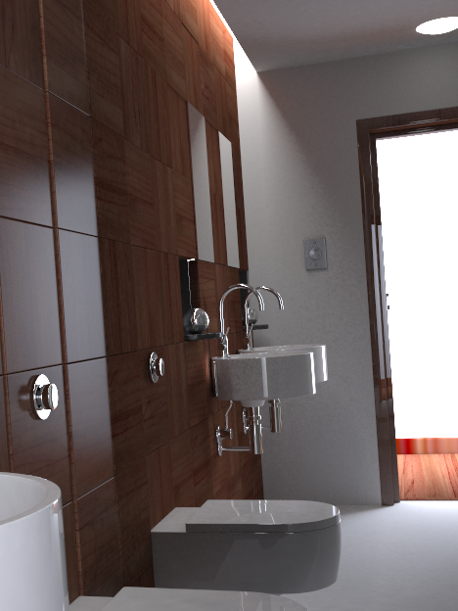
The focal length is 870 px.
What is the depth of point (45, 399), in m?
1.85
